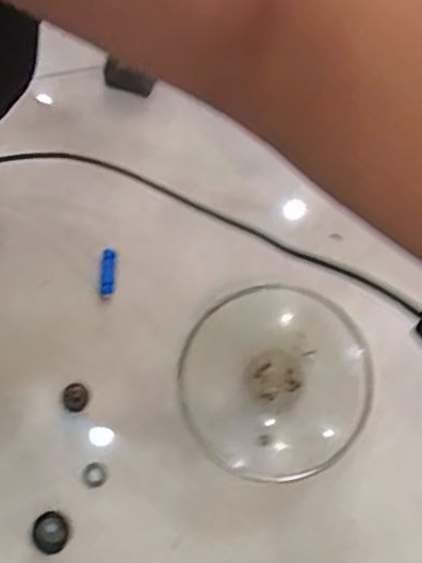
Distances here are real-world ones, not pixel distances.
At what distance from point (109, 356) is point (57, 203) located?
0.14m

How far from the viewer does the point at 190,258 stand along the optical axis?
1.885 ft

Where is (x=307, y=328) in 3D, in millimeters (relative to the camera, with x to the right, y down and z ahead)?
(79, 39, 548)

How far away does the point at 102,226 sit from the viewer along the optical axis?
0.59 m

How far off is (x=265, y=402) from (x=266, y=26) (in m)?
0.39

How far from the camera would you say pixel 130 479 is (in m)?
0.55

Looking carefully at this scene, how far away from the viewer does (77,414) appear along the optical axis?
0.56 m

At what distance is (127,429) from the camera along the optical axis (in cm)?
55.8

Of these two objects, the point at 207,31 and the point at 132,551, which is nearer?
the point at 207,31

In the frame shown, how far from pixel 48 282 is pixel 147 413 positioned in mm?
142

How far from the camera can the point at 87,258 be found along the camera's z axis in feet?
1.92

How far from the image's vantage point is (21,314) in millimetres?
583

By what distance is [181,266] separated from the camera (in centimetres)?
57.5

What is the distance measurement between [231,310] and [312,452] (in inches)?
5.13

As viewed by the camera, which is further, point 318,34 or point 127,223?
point 127,223

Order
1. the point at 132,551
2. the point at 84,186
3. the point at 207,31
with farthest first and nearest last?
the point at 84,186 → the point at 132,551 → the point at 207,31

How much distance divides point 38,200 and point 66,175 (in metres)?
0.03

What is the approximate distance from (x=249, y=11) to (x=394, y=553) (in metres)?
0.49

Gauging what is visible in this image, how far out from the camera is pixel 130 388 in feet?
1.85

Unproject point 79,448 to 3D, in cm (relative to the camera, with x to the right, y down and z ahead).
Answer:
(-10.5, 13.4, 55.6)

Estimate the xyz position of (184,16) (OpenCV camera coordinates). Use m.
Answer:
(-0.008, -0.079, 0.196)

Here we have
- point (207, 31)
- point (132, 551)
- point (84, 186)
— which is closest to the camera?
point (207, 31)

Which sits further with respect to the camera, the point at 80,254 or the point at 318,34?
the point at 80,254
